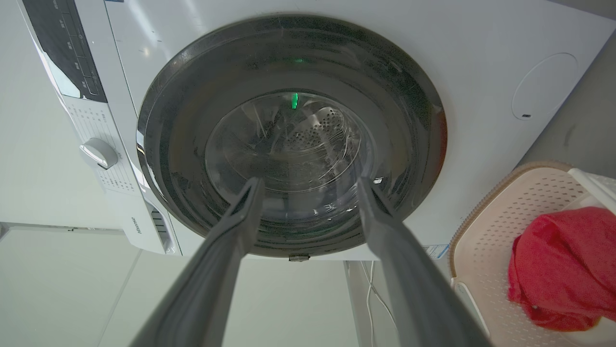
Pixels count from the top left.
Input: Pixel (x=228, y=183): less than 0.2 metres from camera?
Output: No.
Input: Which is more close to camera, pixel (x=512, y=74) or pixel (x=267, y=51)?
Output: Pixel (x=267, y=51).
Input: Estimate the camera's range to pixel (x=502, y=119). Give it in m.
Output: 0.417 metres.
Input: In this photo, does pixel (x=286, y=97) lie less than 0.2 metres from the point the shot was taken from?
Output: No.
